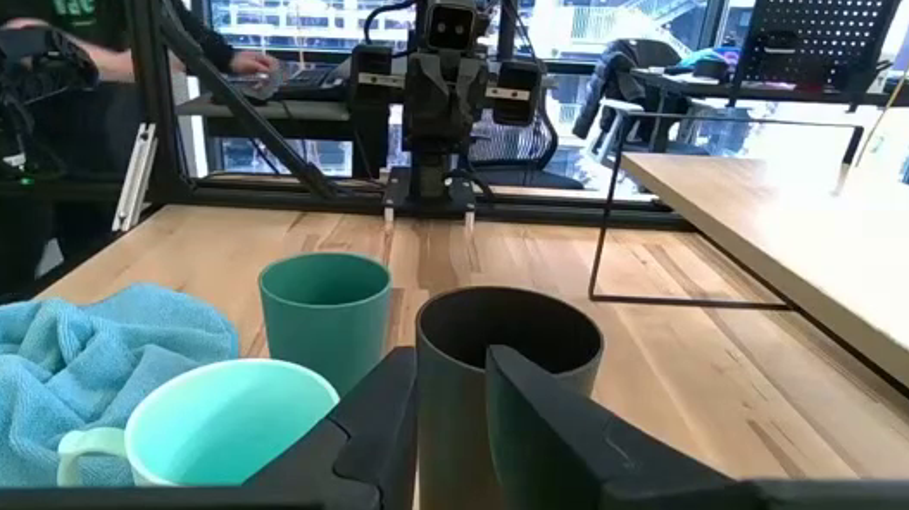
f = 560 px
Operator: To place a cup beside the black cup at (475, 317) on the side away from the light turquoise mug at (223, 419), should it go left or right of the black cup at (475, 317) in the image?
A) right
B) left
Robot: A
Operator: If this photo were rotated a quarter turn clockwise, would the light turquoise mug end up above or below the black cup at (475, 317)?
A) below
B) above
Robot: B
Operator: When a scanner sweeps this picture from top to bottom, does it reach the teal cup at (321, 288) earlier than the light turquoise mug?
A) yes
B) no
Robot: A
